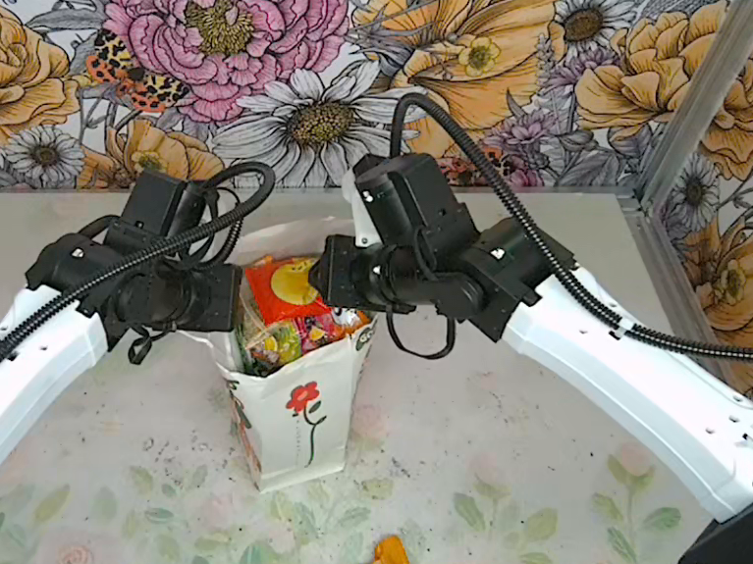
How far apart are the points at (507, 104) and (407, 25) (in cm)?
22.3
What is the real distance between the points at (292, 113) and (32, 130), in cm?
40.5
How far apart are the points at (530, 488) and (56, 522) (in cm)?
57.6
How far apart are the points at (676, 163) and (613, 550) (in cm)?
65.3
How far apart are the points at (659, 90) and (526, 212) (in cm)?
78.5
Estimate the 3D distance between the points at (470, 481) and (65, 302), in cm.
62.8
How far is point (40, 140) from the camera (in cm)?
118.2
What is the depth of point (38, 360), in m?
0.496
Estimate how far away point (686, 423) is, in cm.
46.4
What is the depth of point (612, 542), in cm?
87.8
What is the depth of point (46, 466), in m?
0.929
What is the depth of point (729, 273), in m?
1.090
